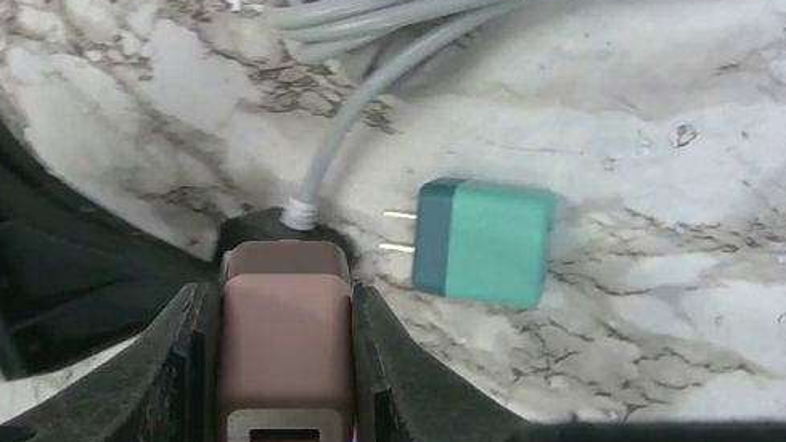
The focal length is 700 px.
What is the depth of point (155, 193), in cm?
33.8
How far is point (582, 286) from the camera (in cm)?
25.5
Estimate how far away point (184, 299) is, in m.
0.133
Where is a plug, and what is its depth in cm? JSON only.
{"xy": [481, 243], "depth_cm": 24.3}
